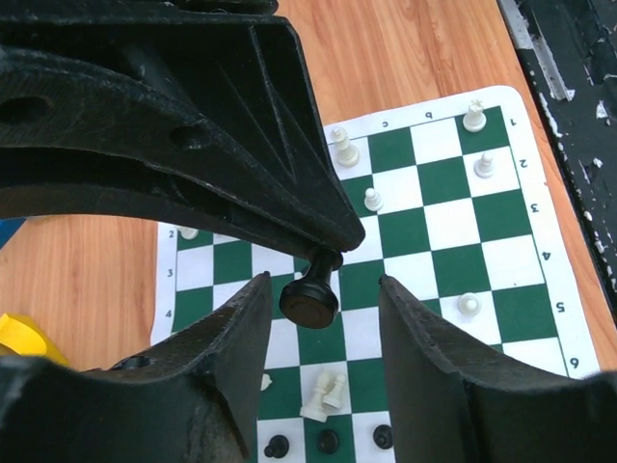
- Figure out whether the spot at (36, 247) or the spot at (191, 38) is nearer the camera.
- The spot at (191, 38).
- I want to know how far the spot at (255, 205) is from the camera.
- 123 millimetres.
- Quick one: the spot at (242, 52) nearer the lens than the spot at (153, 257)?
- Yes.
